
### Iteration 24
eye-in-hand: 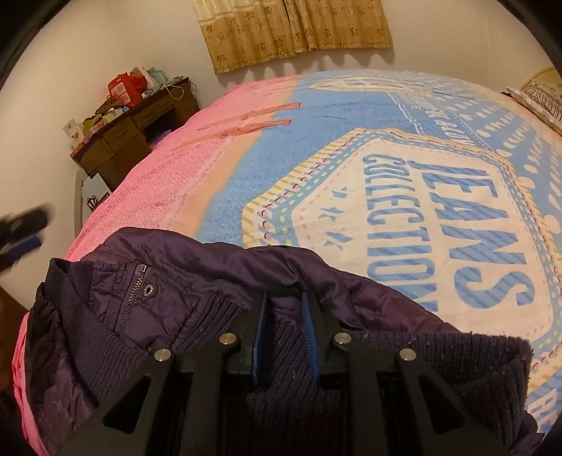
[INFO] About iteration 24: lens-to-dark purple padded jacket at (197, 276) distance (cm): 14.4
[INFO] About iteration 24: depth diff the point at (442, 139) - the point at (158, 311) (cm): 10.0

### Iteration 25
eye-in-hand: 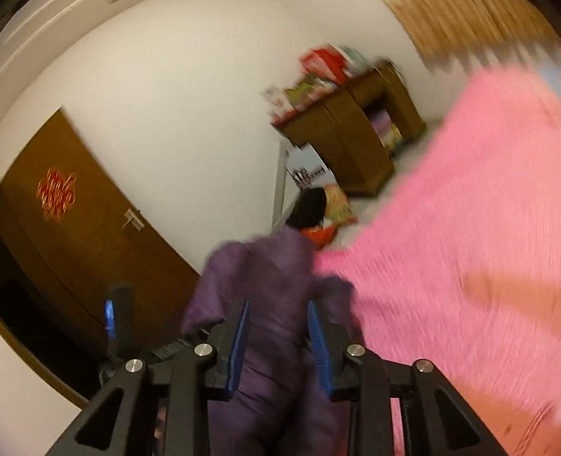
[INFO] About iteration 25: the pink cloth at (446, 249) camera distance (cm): 22.3
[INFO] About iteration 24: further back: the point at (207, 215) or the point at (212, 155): point at (212, 155)
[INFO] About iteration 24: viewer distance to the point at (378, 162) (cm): 22.0
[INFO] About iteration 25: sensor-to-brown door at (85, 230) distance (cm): 107.6
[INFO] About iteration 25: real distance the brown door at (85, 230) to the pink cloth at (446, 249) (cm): 165.2
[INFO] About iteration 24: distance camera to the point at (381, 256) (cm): 14.8
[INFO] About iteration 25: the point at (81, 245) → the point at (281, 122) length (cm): 159.2
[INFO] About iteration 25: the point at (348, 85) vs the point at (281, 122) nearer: point at (348, 85)
